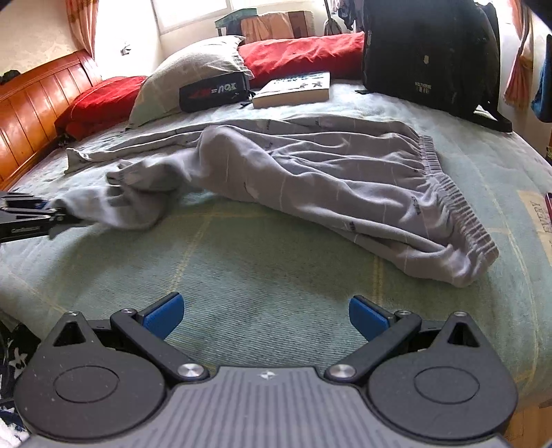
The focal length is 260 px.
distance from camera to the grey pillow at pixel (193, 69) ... 65.4 cm
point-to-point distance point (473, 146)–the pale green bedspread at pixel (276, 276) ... 39.1 cm
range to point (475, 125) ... 36.9 cm
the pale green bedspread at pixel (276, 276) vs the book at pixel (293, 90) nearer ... the pale green bedspread
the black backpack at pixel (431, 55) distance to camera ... 38.8 cm
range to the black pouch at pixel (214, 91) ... 62.8 cm
